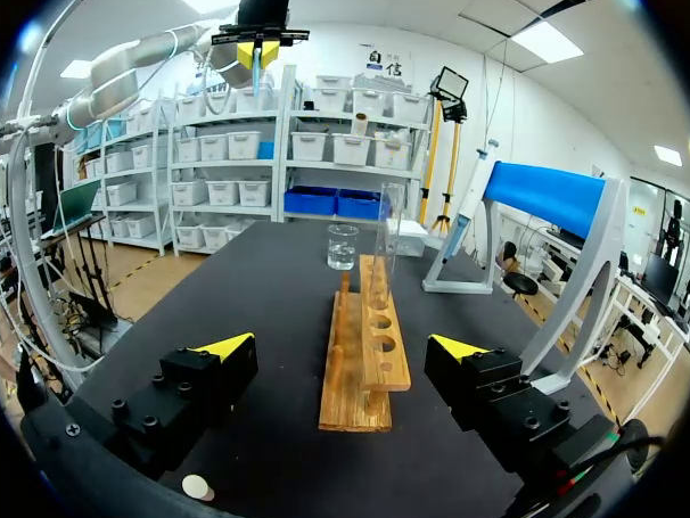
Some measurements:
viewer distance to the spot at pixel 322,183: 2.372 m
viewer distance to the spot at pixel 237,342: 0.091 m
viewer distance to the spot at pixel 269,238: 0.654 m
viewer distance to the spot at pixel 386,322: 0.226 m
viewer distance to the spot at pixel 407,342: 0.315 m
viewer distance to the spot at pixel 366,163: 1.820 m
